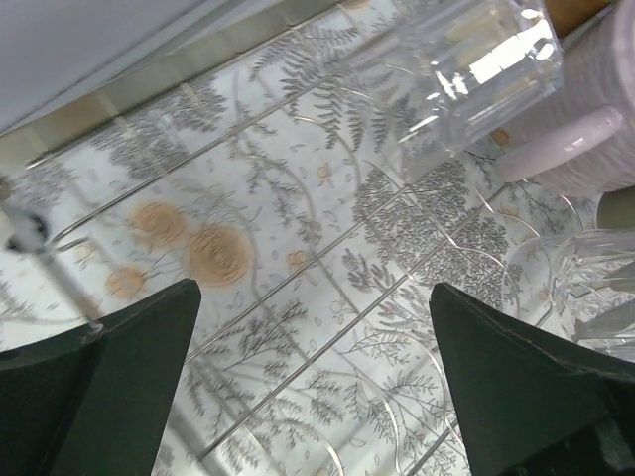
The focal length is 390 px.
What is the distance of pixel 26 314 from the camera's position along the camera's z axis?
0.686 feet

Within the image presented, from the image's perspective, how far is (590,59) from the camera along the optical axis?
197 mm

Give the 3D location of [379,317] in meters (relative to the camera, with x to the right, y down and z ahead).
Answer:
(0.041, 0.051, 0.266)

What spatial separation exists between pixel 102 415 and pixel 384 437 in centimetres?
20.9

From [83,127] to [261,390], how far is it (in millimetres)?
194

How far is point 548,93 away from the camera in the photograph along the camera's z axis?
190 mm

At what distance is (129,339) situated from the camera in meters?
0.099

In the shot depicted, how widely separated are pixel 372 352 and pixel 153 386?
0.568ft

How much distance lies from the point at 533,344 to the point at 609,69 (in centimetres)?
17.5

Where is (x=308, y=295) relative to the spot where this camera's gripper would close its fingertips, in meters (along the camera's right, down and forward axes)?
(-0.004, 0.015, 0.106)

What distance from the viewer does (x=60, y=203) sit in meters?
0.223

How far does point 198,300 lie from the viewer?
157 millimetres

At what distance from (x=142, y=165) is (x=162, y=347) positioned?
0.158 meters

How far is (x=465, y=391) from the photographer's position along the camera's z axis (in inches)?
4.50

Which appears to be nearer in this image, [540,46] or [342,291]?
[540,46]

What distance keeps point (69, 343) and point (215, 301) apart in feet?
0.501

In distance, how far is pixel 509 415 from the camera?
8.7 centimetres

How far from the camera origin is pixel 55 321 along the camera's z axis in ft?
0.697

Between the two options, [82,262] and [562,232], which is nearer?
[82,262]

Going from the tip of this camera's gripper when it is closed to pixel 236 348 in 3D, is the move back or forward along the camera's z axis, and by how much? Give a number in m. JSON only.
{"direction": "forward", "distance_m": 0.088}

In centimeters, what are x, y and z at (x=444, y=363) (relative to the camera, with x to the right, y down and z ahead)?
(4.4, 4.2, 13.4)

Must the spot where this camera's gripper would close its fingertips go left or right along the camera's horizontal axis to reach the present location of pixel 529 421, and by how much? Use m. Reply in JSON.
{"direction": "right", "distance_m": 0.047}

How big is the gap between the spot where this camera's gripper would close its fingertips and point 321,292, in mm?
110

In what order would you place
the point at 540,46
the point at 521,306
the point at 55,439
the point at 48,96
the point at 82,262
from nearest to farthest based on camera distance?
the point at 55,439
the point at 540,46
the point at 82,262
the point at 48,96
the point at 521,306

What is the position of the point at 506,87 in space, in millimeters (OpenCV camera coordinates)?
(92, -77, 188)

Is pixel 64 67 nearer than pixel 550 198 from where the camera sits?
Yes

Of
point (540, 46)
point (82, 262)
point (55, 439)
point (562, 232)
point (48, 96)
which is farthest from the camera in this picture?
point (562, 232)
